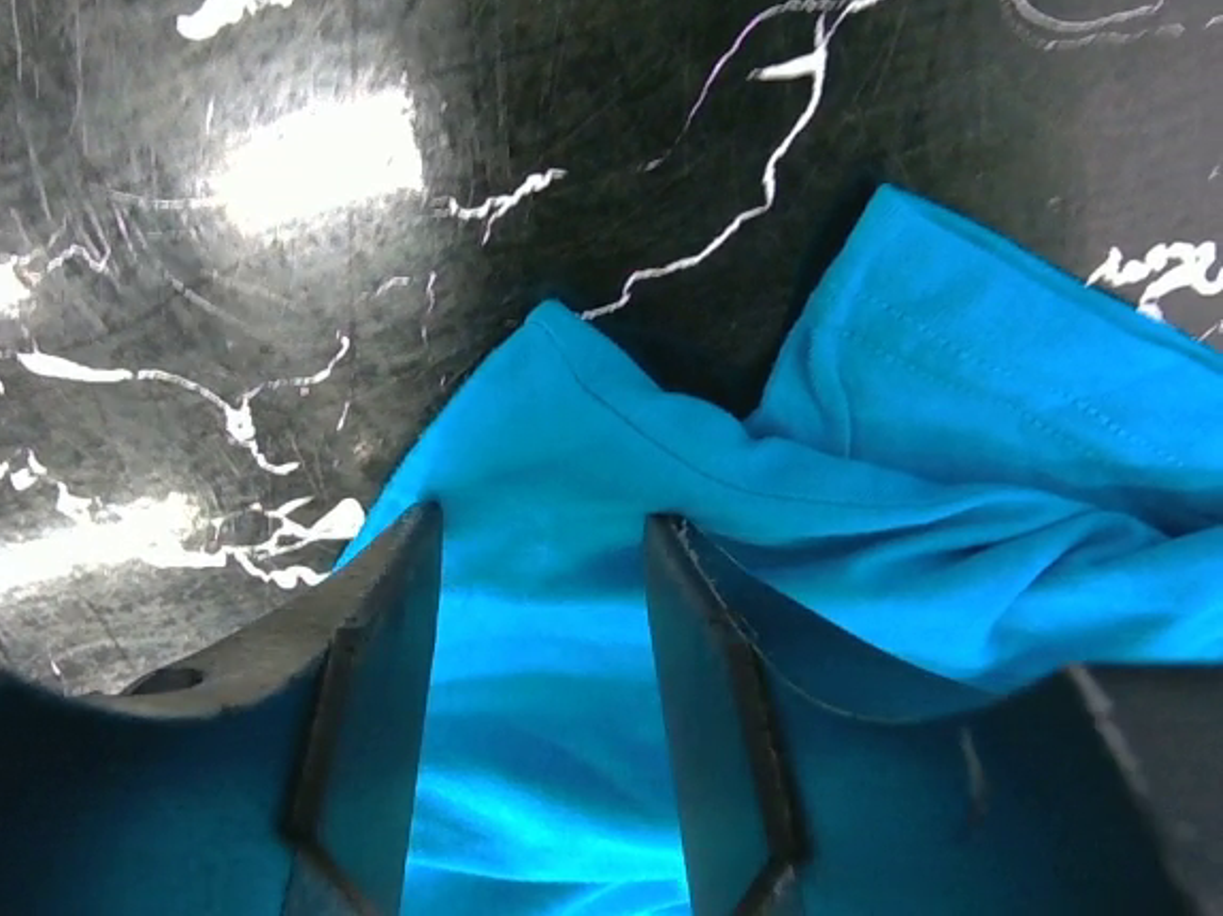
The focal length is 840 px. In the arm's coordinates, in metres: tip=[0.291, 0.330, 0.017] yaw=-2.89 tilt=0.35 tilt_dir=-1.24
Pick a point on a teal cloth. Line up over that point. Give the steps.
Teal cloth: pixel (974, 467)
Spot straight below the gripper: (539, 522)
Gap right in the image ≈ 0.074 m
Gap up in the image ≈ 0.012 m
Image right, in the arm's axes = (cos(yaw), sin(yaw)) = (cos(-2.89), sin(-2.89)) = (-0.969, -0.249)
Image up, in the arm's axes = (-sin(yaw), cos(yaw)) = (0.249, -0.969)
Move = gap right · image right + gap up · image up = 0.074 · (-0.969, -0.249) + 0.012 · (0.249, -0.969) = (-0.069, -0.030) m
Goal = tip + move = (0.291, 0.330) + (-0.069, -0.030) = (0.222, 0.300) m
Length of the move = √((-0.069)² + (-0.030)²) = 0.075 m
Lined up already (within 0.02 m)? 0.075 ≥ 0.02, so no
